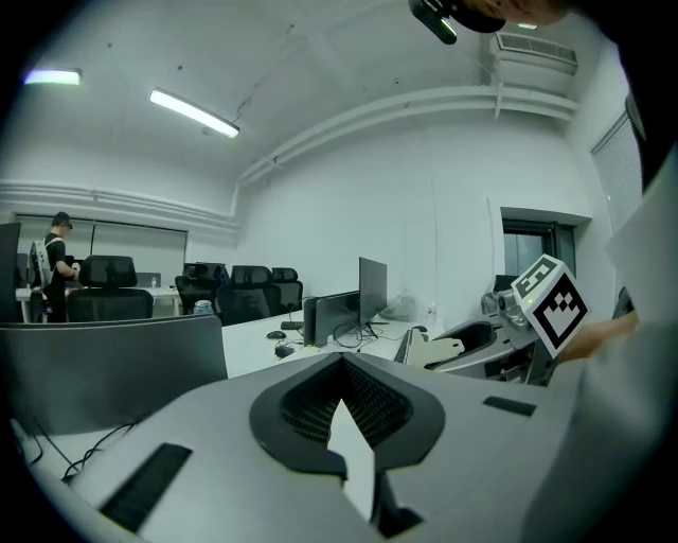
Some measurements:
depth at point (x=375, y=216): 166.6 cm
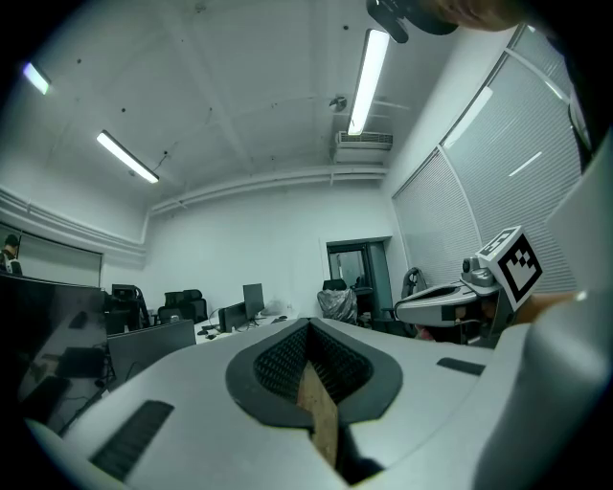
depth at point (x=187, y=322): 71.6 cm
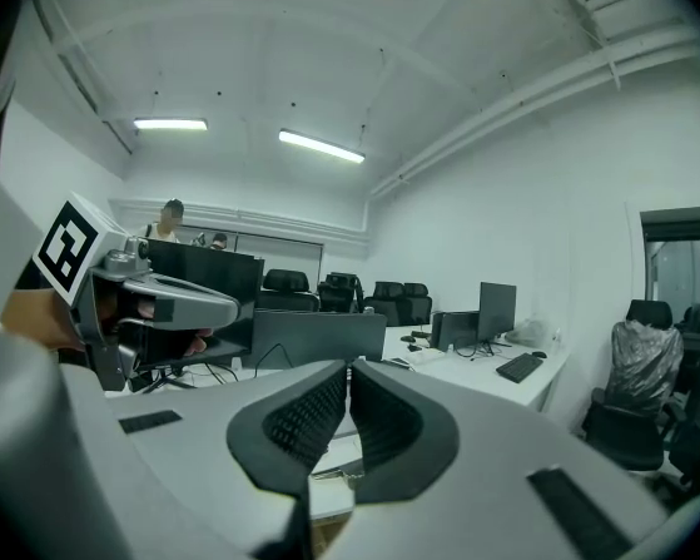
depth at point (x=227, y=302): 15.7 cm
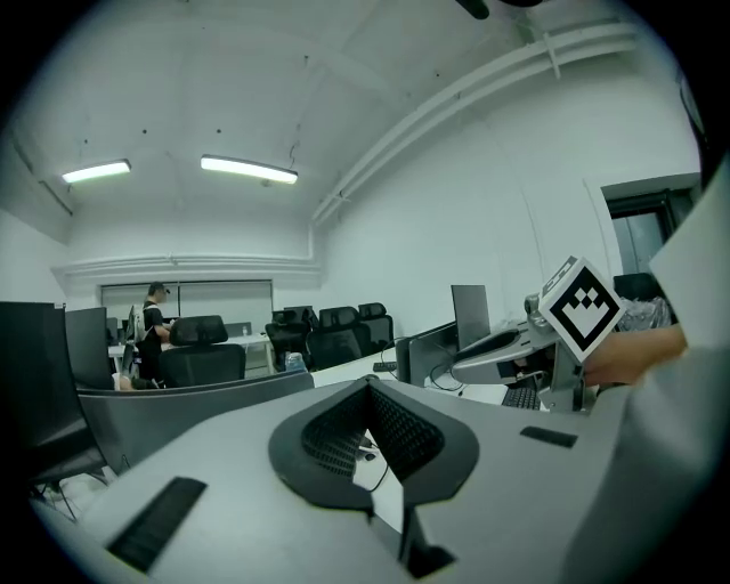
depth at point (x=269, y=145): 174.4 cm
